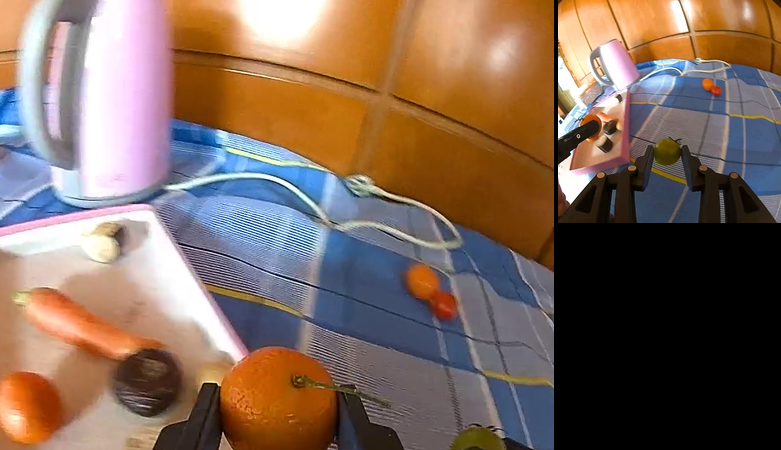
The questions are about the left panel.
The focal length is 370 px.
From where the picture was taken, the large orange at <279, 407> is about 93 mm away.
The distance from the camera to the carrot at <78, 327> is 200 mm.
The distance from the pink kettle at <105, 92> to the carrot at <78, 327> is 227 mm.
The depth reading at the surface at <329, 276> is 353 mm.
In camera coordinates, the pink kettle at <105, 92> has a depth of 316 mm.
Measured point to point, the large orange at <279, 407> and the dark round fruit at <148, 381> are 116 mm apart.
